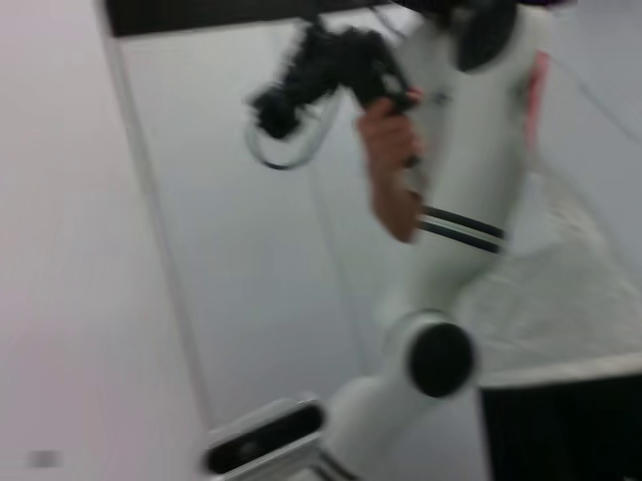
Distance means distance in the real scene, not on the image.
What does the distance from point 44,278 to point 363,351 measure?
905 millimetres

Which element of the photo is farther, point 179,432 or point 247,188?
point 247,188

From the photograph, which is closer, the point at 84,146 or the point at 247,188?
the point at 84,146

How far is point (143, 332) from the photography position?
32.02 inches

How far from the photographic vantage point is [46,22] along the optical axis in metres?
0.84

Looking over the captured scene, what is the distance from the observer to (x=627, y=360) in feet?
2.65

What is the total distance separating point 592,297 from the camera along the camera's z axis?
2.750 ft

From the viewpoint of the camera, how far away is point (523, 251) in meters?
0.89

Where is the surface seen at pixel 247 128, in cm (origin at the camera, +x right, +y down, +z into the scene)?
(-16.9, -29.0, 154.3)

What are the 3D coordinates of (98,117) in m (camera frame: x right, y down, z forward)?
(-0.293, -0.172, 0.838)

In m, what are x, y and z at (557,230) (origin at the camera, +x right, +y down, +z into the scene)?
(0.340, -0.018, 0.862)

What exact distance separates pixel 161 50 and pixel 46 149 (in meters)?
0.77

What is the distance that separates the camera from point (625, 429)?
814mm

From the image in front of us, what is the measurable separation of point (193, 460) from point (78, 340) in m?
0.22

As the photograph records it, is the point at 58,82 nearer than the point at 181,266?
Yes

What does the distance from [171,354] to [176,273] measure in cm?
62.0

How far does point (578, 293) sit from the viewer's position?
85.0 cm

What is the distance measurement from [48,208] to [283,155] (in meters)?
0.83

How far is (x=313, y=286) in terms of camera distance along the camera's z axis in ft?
5.01

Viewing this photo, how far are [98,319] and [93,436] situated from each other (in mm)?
146

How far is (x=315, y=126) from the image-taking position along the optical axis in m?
1.60
